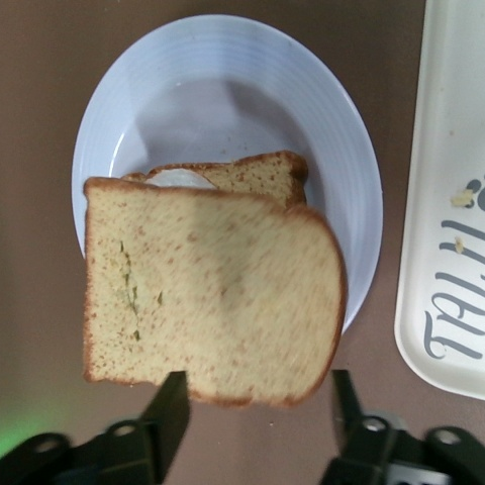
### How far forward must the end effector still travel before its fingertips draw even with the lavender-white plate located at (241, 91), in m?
~0.076 metres.

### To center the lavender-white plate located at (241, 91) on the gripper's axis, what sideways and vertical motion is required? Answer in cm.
Left by 1.3 centimetres, then up by 13.9 centimetres.

